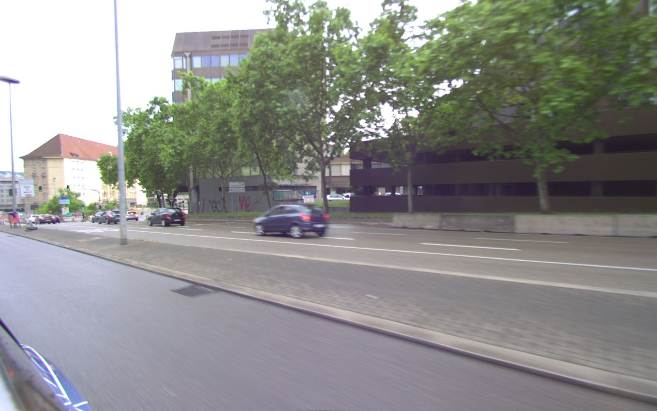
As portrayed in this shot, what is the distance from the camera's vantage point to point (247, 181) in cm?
4505

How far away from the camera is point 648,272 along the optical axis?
6185 millimetres

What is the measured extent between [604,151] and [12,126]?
44.7 meters

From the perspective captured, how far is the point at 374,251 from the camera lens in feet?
32.7

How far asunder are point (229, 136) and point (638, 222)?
26644mm

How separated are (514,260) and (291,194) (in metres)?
37.3

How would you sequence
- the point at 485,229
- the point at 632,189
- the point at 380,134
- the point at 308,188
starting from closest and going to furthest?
the point at 485,229 → the point at 380,134 → the point at 632,189 → the point at 308,188

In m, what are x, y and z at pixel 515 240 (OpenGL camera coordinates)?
(6.74, -1.25, -11.96)

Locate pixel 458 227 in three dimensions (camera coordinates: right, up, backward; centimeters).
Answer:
(678, -115, -1715)

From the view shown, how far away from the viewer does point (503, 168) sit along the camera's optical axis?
2468 cm

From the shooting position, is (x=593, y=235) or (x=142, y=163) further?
(x=142, y=163)

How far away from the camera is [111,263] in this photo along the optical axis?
9329 mm

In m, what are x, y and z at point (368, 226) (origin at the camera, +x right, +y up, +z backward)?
(2.84, -1.40, -21.70)

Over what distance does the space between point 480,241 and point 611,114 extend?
16023 millimetres

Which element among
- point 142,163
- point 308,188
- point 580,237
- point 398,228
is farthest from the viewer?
point 308,188

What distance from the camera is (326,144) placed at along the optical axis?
1171 inches

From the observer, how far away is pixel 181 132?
40.6 m

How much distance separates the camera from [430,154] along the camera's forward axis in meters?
31.1

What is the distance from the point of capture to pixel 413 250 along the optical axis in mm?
9983

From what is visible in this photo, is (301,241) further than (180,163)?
No

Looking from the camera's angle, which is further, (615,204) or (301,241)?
(615,204)

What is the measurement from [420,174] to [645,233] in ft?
56.3

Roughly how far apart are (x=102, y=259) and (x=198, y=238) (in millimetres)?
5446
